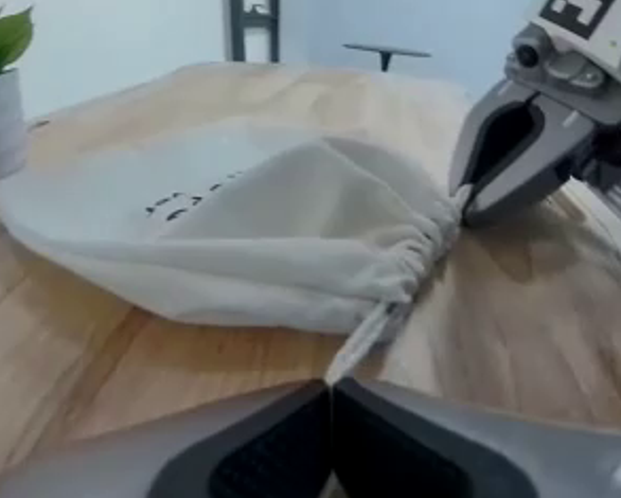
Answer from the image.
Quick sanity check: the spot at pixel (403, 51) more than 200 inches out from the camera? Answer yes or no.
No.
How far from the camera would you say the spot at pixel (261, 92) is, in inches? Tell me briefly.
The spot at pixel (261, 92) sits about 20.3 inches away.
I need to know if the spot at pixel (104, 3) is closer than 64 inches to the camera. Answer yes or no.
Yes.
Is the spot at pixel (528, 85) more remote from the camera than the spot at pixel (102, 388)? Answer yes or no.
Yes.
